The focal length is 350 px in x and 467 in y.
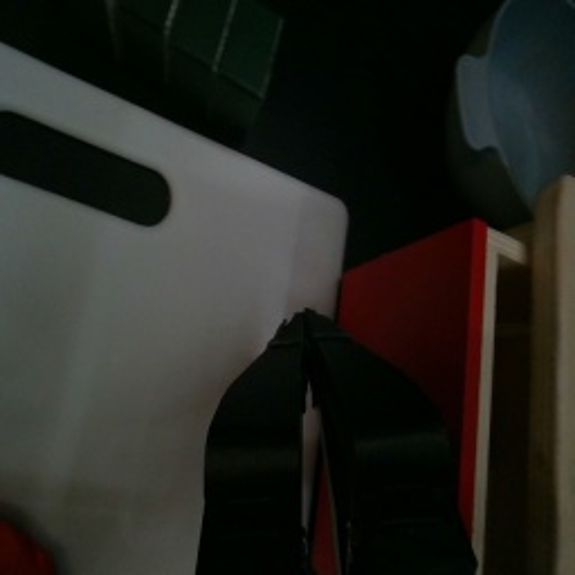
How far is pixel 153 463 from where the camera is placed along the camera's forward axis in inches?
6.52

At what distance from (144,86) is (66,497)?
0.152 m

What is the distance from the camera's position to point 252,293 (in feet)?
0.624

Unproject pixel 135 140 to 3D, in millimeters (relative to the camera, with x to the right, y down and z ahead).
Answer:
(-75, -55, 174)

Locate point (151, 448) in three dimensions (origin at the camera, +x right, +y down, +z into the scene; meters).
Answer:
(-0.064, 0.057, 0.166)

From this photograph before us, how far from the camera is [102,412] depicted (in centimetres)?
15.9

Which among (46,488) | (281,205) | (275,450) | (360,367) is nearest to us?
(275,450)

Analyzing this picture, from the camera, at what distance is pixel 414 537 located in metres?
0.065

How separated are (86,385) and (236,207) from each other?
97mm

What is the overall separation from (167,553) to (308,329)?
11.2cm

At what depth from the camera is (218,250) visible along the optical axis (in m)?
0.185

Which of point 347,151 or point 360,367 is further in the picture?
point 347,151

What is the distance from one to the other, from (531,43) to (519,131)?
46 millimetres

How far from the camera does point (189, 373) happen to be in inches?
6.88

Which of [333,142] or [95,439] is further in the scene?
[333,142]

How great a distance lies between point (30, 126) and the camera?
0.520 feet

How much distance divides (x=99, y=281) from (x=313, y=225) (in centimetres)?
11.4

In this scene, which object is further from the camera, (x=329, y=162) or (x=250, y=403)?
(x=329, y=162)

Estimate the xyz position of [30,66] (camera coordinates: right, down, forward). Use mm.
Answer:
(-118, -76, 160)

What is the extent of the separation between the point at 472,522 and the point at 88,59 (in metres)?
0.219

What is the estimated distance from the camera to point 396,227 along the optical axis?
0.230 metres

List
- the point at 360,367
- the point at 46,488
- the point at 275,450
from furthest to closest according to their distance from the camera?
the point at 46,488 > the point at 360,367 > the point at 275,450

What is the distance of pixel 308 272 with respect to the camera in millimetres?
202
